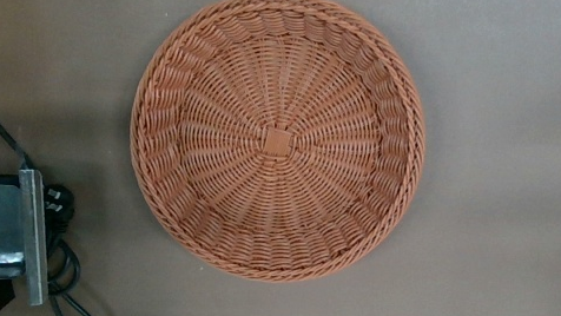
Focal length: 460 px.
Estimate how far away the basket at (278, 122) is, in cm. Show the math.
Actual span ≈ 29.0 cm
Opposite edges: (131, 136), (423, 136)
Span in the image = 423 - 131 = 292 px
Distance = focal length * actual span / span in the image = 460 * 29.0 / 292 = 45.7 cm
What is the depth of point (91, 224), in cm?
53.9
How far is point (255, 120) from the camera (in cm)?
48.8
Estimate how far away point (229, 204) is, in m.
0.518
